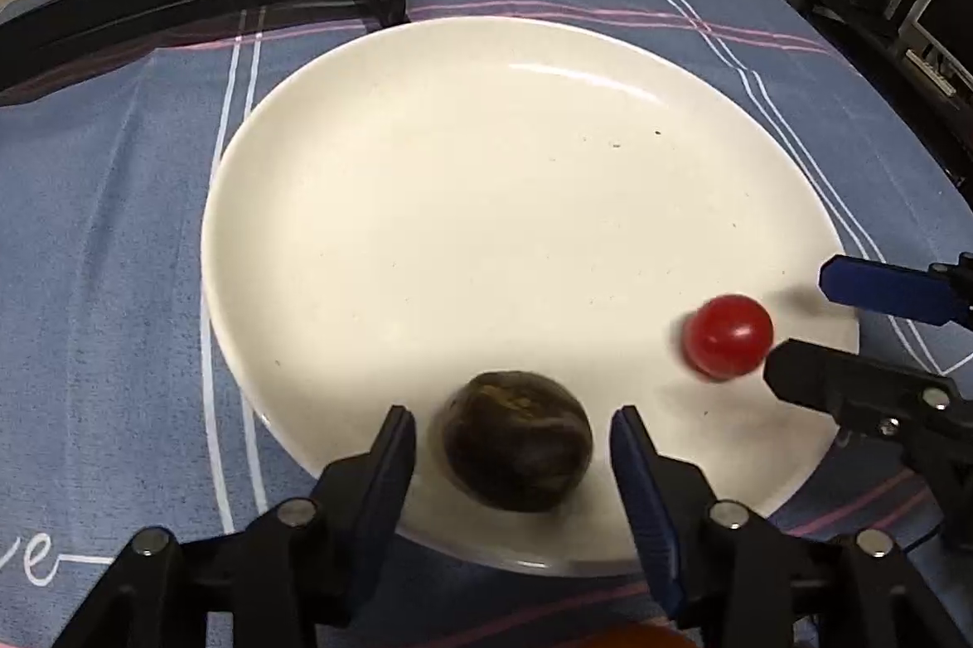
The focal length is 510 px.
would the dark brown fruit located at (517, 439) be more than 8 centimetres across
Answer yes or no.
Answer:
No
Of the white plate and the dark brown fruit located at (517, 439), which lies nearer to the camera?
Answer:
The dark brown fruit, by the look of it.
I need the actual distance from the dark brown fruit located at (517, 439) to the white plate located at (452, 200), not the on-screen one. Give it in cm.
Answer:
Around 11.0 centimetres, point to point.
